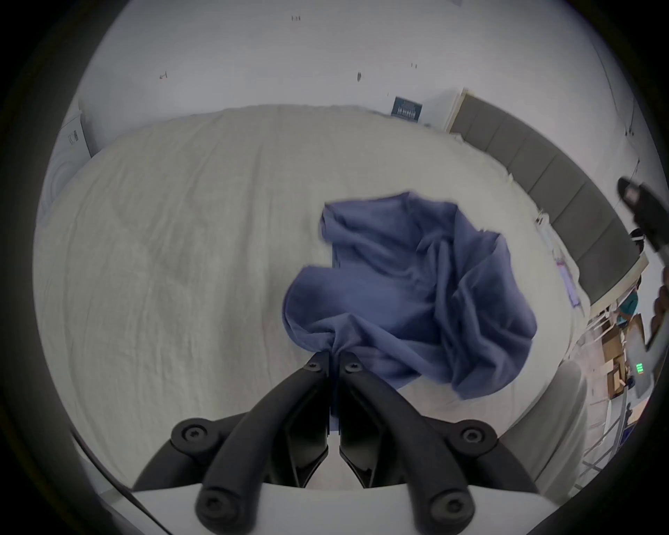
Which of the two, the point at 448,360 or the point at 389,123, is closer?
the point at 448,360

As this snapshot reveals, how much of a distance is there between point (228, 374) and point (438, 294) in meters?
0.207

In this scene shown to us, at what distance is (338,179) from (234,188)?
0.163 metres

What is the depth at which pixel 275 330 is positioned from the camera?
0.537 feet

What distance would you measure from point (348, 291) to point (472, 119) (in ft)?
3.772

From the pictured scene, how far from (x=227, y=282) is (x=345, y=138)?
43.2 centimetres

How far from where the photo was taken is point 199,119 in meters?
0.480

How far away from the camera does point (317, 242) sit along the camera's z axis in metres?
0.224

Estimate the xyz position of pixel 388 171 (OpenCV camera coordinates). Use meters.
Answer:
(0.105, -0.189, 0.350)

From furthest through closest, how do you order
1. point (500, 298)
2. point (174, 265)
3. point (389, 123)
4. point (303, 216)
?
1. point (389, 123)
2. point (303, 216)
3. point (174, 265)
4. point (500, 298)

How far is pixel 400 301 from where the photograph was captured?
7.12 inches

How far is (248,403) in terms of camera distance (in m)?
0.124

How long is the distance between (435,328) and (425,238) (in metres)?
0.105

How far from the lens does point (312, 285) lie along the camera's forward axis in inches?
7.05

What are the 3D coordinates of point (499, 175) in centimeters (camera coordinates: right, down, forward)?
(64.5, -36.4, 54.3)

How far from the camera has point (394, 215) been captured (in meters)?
0.239

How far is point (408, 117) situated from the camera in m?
0.859

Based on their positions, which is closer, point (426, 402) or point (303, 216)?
point (426, 402)

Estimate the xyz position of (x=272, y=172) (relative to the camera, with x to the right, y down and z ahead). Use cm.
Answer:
(-10.0, -15.3, 28.4)

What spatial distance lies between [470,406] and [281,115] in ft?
2.662

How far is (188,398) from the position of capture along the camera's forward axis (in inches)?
4.38

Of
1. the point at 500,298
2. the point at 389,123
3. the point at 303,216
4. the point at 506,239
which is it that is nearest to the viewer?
the point at 500,298
